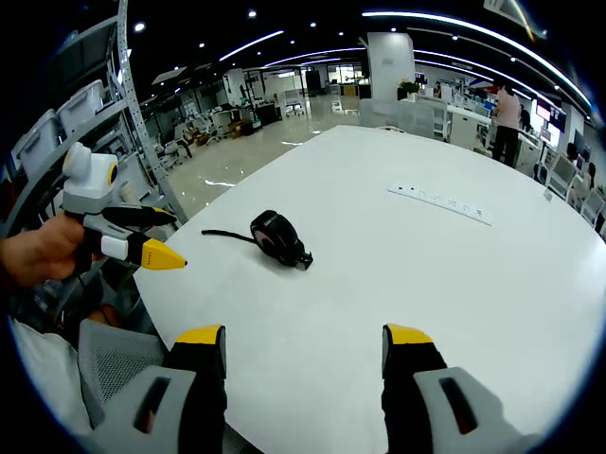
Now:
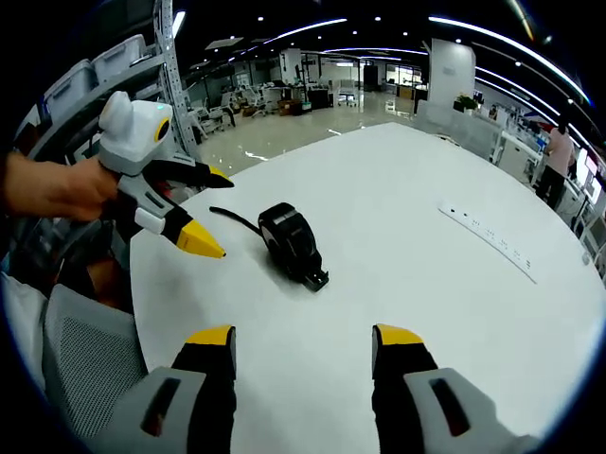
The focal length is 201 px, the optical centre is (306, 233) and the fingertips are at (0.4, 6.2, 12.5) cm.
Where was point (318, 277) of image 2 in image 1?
[304, 259]
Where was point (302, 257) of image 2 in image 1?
[290, 246]
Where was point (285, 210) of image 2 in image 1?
[270, 215]
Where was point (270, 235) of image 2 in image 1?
[263, 236]
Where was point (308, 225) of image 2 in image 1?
[288, 222]
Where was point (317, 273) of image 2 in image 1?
[303, 256]
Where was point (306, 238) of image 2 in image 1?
[290, 231]
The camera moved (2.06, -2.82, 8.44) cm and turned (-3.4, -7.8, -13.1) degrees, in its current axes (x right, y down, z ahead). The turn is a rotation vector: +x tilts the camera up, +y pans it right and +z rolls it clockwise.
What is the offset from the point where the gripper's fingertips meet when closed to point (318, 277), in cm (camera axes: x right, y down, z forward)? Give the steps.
Same point in image 1: (304, 259)
Lens distortion: small
With the camera's turn undone = (304, 259) rotated by (3.4, 7.8, 13.1) degrees = (327, 249)
Disparity in y = 249 - 277 = -28 px
Pixels from centre = 249 - 233 = 16 px
Depth = (focal length × move down - pixels from centre × move ahead) / disparity = (201 × (-2.82) - 16 × 8.44) / (-28) = (-566.82 - 135.04) / (-28) = -701.86 / (-28) = 25.1 cm
Right of the camera = (x - centre x) × depth / focal length = (318 - 306) × 25.1 / 201 = 1.5 cm
Down from the camera = (y - centre y) × depth / focal length = (277 - 233) × 25.1 / 201 = 5.5 cm
Offset = (right, down, depth) - fingertips = (1.5, 5.5, 25.1) - (0.4, 6.2, 12.5) = (1.1, -0.7, 12.6) cm
Between the fingers? no
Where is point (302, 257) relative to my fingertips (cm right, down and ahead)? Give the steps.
Same point in image 1: (290, 246)
Lens distortion: small
With the camera's turn undone = (290, 246) rotated by (3.4, 7.8, 13.1) degrees = (316, 233)
Disparity in y = 233 - 257 = -24 px
Pixels from centre = 233 - 233 = 0 px
Depth = (focal length × move down - pixels from centre × move ahead) / disparity = (201 × (-2.82) - 0 × 8.44) / (-24) = (-566.82 - 0) / (-24) = -566.82 / (-24) = 23.6 cm
Right of the camera = (x - centre x) × depth / focal length = (302 - 306) × 23.6 / 201 = -0.5 cm
Down from the camera = (y - centre y) × depth / focal length = (257 - 233) × 23.6 / 201 = 2.8 cm
Offset = (right, down, depth) - fingertips = (-0.5, 2.8, 23.6) - (0.4, 6.2, 12.5) = (-0.9, -3.4, 11.1) cm
Between the fingers? no
